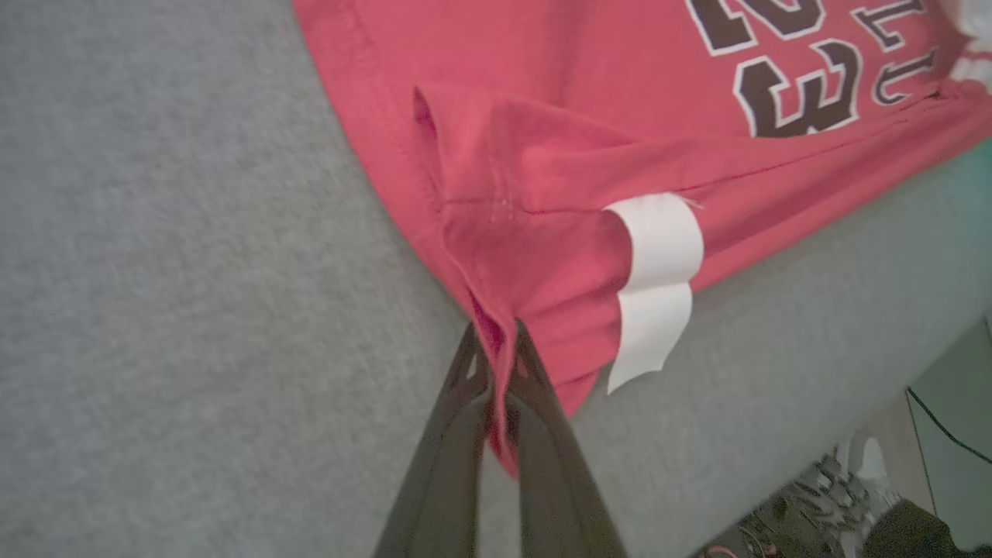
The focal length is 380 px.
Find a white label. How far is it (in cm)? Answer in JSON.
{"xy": [654, 271], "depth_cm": 11.2}
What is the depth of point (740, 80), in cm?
14.4
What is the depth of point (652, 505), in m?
0.143
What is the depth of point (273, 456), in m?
0.099
